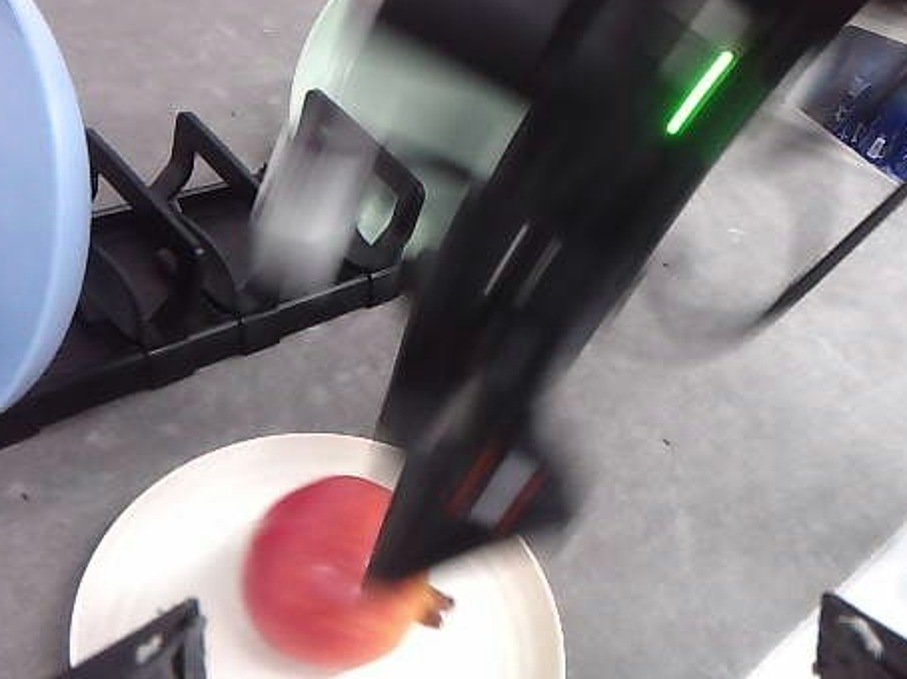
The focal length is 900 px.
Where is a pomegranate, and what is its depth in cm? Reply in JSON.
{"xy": [312, 606], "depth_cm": 35.5}
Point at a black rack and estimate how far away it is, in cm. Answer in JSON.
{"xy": [170, 308], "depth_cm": 45.5}
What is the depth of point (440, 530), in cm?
24.8
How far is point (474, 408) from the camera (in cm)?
23.2
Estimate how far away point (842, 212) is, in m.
0.851
